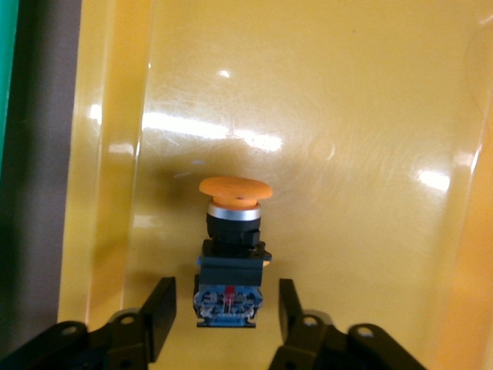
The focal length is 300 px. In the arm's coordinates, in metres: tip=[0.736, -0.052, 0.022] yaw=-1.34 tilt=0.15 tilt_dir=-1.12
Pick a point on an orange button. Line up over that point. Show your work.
Orange button: at (229, 250)
Where the gripper would land: (228, 294)
Gap right in the image: about 0.001 m
Gap up in the image: about 0.026 m
Image right, in the arm's axes = (cos(yaw), sin(yaw)) = (cos(-1.34), sin(-1.34)) = (0.229, -0.973)
Image up, in the arm's axes = (-sin(yaw), cos(yaw)) = (0.973, 0.229)
Move = gap right * image right + gap up * image up = 0.001 * (0.229, -0.973) + 0.026 * (0.973, 0.229) = (0.026, 0.005) m
Target = tip + move = (0.736, -0.052) + (0.026, 0.005) = (0.762, -0.047) m
Distance to move = sqrt(0.026^2 + 0.005^2) = 0.026 m
Lined up before moving (within 0.02 m)? 0.026 >= 0.02, so no
